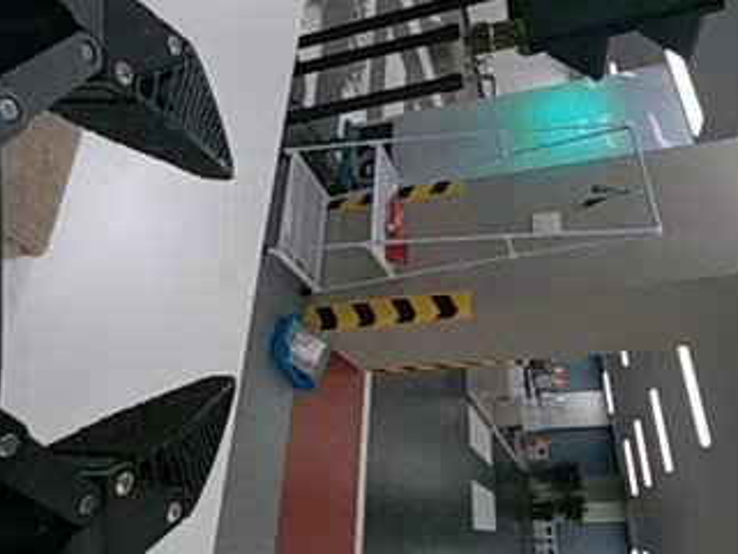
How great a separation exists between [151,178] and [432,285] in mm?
1860

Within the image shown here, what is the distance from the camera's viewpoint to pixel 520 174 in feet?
7.789

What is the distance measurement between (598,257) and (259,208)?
179.0cm

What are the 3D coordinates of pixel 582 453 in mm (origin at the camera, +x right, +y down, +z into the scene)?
(6075, 5030, 13672)

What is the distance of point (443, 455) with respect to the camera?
5.018m

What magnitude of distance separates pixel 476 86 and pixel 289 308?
8.895 metres

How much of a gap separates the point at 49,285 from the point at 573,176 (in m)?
2.280

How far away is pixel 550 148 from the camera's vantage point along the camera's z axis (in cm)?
234.3

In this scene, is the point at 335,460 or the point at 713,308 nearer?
the point at 713,308

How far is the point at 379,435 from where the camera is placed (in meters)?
3.271

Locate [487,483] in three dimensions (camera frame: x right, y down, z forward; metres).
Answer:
(1.811, 3.136, 7.446)

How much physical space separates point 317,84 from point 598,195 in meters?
1.674

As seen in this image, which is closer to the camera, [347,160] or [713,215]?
[713,215]

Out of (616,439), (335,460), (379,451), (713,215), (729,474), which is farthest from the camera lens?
(616,439)

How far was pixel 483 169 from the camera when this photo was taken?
8.002 ft

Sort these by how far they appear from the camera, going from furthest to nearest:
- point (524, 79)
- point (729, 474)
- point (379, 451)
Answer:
point (524, 79) → point (729, 474) → point (379, 451)

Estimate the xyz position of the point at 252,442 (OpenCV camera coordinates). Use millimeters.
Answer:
(-437, 628, 1959)

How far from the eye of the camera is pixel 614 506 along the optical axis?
1294.4 centimetres

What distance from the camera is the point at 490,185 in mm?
2402

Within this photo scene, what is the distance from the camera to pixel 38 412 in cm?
34.5

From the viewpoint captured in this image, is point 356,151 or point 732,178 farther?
point 356,151

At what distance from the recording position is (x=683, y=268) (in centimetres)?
187.5

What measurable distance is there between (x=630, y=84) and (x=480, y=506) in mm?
5943
